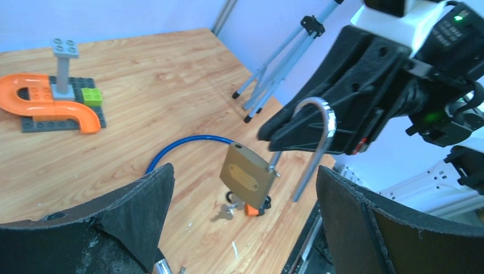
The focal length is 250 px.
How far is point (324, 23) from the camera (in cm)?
76.1
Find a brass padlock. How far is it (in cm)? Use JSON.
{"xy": [249, 175], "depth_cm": 23.1}
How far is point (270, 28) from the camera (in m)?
0.866
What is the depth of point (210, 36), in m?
0.928
